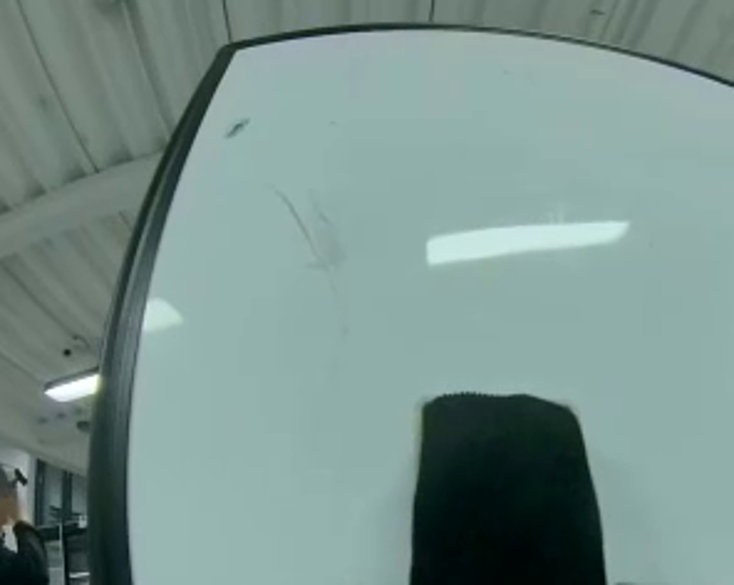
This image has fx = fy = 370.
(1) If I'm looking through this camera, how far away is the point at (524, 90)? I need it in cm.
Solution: 26.8 centimetres or so.
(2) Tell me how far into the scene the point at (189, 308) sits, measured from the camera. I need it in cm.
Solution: About 16.0 centimetres.
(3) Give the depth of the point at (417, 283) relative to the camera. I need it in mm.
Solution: The camera is 154 millimetres from the point at (417, 283).
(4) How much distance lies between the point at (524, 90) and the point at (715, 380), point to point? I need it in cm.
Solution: Around 24.8 centimetres, point to point.
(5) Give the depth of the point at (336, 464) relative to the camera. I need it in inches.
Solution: 4.4 inches.
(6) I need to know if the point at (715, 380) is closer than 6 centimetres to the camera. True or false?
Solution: false
